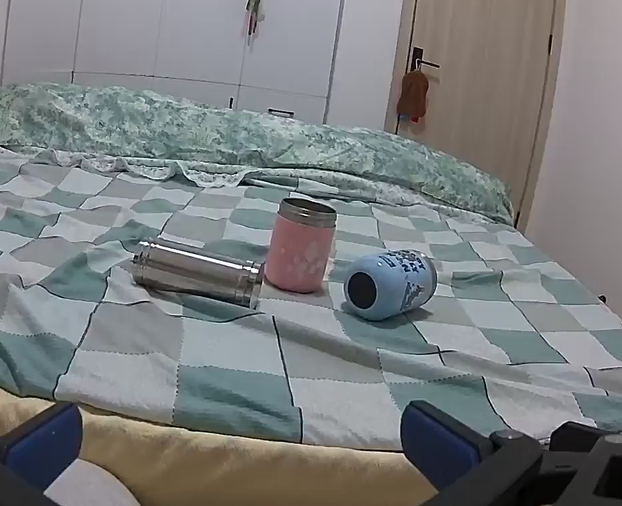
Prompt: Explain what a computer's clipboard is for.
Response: It temporarily holds data you copy or cut so you can paste it somewhere else.

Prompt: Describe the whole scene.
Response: Three containers sit on a bed with a green, grey and white sheet: a silver metal one and a blue one lying down, and a pink one upright between them. Behind them is a bunched-up green and white patterned cover, with white cabinets and a light wooden door in the background. Dark gripper parts with blue pads show at the bottom of the view.

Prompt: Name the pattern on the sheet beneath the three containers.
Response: A checkered pattern

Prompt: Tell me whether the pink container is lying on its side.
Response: No, the pink container is standing upright.

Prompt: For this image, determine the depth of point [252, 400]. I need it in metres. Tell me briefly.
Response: 0.39 m or so.

